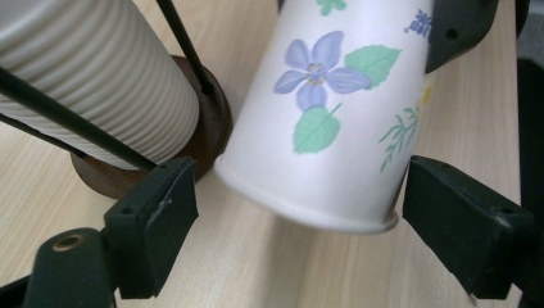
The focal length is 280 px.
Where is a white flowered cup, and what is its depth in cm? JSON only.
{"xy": [314, 158], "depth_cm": 7.8}
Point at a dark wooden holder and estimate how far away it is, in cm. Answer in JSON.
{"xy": [112, 180], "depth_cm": 17.1}
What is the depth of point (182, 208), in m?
0.089
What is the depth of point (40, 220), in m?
0.177
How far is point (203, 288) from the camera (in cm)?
15.4
